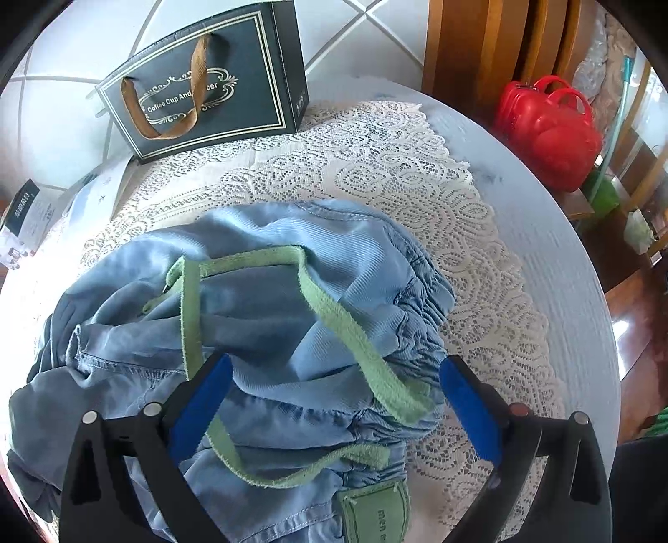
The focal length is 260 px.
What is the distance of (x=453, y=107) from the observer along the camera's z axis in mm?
477

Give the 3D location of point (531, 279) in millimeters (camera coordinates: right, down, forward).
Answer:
(176, -2, 180)

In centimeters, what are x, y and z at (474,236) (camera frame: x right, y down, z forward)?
(12.6, -4.1, 20.3)

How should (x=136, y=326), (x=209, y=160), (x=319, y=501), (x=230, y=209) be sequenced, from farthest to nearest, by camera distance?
(x=209, y=160)
(x=230, y=209)
(x=136, y=326)
(x=319, y=501)

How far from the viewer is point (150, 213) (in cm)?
25.1

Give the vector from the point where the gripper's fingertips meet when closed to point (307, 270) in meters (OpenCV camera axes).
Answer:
(-0.017, -0.043, 0.029)

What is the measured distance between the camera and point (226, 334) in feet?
0.472

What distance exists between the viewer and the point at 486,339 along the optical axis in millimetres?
163

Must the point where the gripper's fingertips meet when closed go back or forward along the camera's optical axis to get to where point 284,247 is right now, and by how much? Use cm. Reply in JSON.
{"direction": "forward", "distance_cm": 4.4}

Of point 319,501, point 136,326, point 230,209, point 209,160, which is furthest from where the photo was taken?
point 209,160

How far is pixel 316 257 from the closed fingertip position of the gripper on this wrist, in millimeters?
63

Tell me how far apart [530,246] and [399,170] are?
0.509 feet

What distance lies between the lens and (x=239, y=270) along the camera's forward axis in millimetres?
174

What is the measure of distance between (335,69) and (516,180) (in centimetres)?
40.6

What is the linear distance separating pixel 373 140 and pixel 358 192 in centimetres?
9.4

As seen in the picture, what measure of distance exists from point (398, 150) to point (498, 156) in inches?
5.52

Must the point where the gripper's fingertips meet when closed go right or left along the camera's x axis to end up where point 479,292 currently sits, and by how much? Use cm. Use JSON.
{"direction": "right", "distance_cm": 11.4}

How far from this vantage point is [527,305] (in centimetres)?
17.0

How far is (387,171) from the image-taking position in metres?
0.243

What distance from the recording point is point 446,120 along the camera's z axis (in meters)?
0.291

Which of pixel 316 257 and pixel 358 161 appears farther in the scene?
pixel 358 161

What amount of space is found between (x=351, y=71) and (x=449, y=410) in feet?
1.821

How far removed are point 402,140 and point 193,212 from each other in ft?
0.835

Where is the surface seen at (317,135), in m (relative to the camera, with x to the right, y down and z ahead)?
(-0.020, -0.179, 0.280)

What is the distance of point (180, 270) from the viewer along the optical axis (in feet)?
0.603

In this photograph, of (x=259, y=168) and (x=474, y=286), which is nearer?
(x=474, y=286)

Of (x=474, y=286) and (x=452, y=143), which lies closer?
(x=474, y=286)
